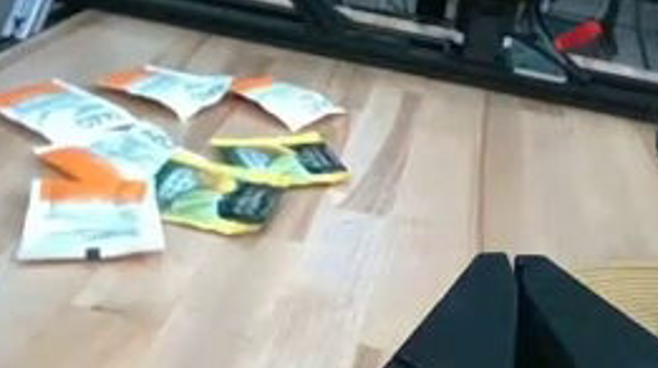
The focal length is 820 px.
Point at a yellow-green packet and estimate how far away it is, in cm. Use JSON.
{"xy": [288, 162], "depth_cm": 53.2}
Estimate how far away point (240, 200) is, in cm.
47.5
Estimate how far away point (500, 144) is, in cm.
64.6
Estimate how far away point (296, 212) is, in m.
0.48
